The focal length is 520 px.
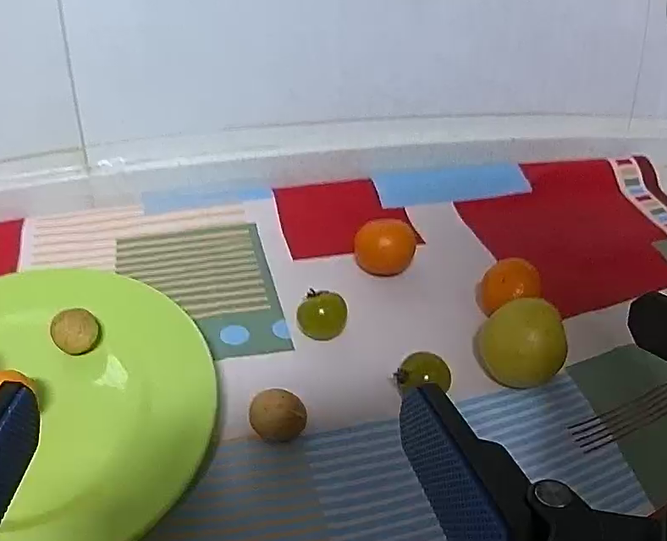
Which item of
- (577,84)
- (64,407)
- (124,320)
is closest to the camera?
(64,407)

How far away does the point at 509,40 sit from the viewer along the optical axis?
43.3 centimetres

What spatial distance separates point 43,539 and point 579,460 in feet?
0.862

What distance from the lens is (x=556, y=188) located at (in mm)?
468

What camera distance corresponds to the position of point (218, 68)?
0.374 metres

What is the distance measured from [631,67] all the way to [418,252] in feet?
1.220

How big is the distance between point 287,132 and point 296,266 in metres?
0.128

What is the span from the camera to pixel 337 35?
387 millimetres

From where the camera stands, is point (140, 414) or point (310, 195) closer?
point (140, 414)

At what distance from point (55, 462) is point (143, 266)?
0.168m

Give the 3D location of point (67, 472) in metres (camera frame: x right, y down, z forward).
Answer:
(-0.121, 0.099, 0.210)

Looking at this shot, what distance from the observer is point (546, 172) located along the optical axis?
18.95 inches

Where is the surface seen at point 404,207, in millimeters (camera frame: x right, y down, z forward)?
(60, -52, 431)

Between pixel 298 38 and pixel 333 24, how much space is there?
3.1cm

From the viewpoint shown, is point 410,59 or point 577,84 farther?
point 577,84

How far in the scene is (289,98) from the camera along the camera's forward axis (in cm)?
40.7

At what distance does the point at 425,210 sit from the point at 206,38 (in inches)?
8.82

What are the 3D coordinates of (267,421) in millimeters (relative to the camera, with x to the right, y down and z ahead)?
(-29, 71, 237)

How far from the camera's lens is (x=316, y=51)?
39.0cm

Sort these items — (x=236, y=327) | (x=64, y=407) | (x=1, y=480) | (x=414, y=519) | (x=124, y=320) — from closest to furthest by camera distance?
1. (x=1, y=480)
2. (x=414, y=519)
3. (x=64, y=407)
4. (x=124, y=320)
5. (x=236, y=327)

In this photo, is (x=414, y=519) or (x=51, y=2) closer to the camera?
(x=414, y=519)

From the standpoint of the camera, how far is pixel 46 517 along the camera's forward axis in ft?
0.615

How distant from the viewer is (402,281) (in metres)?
0.360
